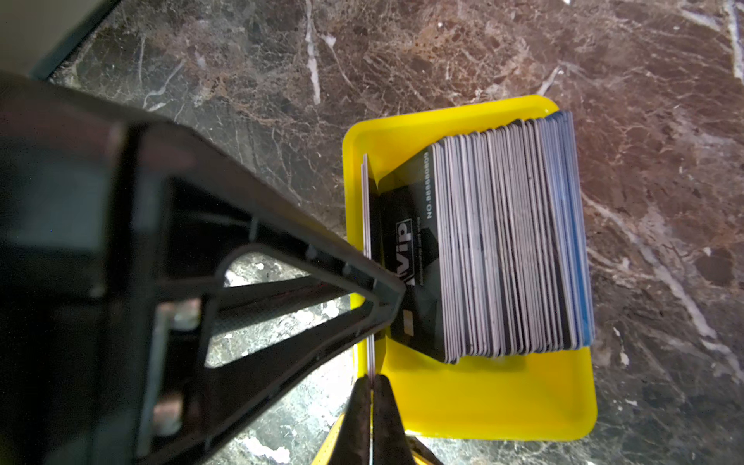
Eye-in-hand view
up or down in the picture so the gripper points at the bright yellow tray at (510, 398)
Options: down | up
down
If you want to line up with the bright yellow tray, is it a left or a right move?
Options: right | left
right
